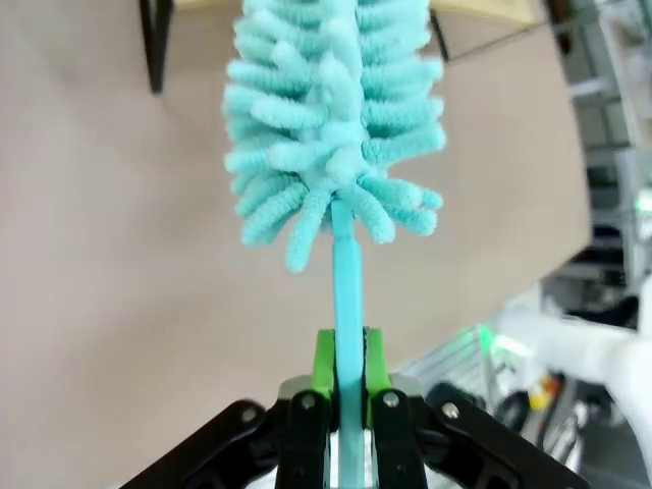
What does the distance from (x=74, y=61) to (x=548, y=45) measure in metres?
0.83

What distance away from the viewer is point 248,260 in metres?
0.38

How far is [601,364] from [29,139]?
909 mm

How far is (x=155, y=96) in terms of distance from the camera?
31.2 centimetres

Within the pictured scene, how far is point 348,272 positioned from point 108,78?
0.34 metres

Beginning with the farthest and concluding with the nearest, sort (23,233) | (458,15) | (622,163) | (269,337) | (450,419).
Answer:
(622,163) > (458,15) > (269,337) > (23,233) > (450,419)

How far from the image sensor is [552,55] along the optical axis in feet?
1.97

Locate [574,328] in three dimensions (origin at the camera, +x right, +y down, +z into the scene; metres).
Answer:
(0.496, 0.135, 0.639)

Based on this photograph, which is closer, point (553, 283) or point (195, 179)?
point (195, 179)

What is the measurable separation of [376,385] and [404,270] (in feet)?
1.22

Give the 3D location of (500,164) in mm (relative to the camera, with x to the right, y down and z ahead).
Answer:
(268, -158, 534)

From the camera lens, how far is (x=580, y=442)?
3.078 ft

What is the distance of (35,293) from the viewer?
276 mm

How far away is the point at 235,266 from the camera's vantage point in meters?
0.37

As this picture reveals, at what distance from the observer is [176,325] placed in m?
0.35

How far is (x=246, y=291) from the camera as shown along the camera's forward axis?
1.248 feet

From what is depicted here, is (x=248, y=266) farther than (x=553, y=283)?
No
